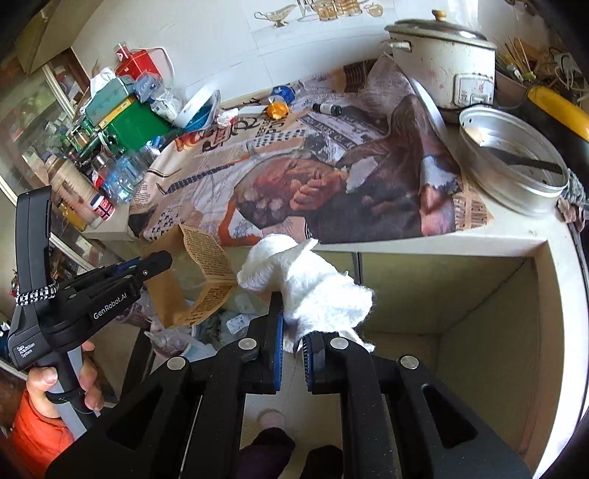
What's the camera's distance to the surface at 304,324? Report lengths in centimetres.
Answer:
Around 9.5 cm.
Calculate the distance from the surface at 304,324 to the surface at 133,255. Report lengths in centimetres.
Answer:
Around 85.8 cm.
how far between the surface at 324,273 and the surface at 103,296
Report lengths in centimetres.
Answer:
Around 13.3 cm.
How far back from the surface at 103,296 is the surface at 133,255 along the optical axis? Report lengths in centimetres.
Answer:
Around 61.3 cm.
From the camera, how far is the surface at 324,273? Report lengths in centimetres.
Answer:
Around 11.5 cm.
Which is nearer in depth, the surface at 443,107 or the surface at 313,320?
Answer:
The surface at 313,320.
What's the distance to the surface at 471,220 from the camera position? Report lengths in centimetres.
Answer:
Around 21.6 cm.
